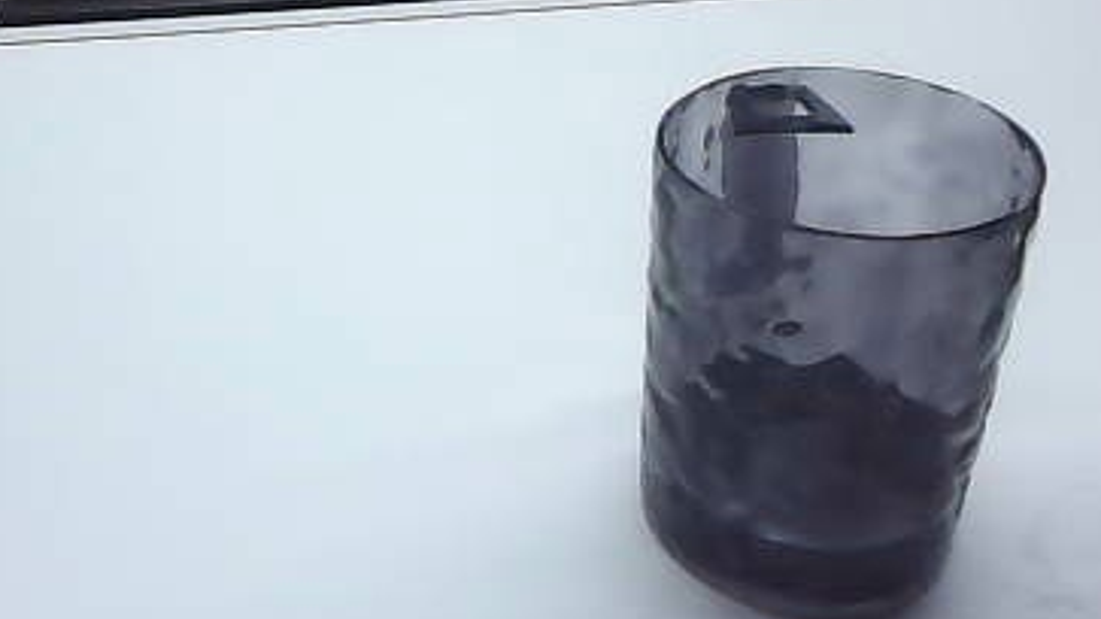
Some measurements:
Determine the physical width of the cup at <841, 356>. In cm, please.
7.3 cm
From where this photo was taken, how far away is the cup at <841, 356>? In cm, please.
26.6 cm
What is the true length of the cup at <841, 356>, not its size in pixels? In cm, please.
12.3 cm
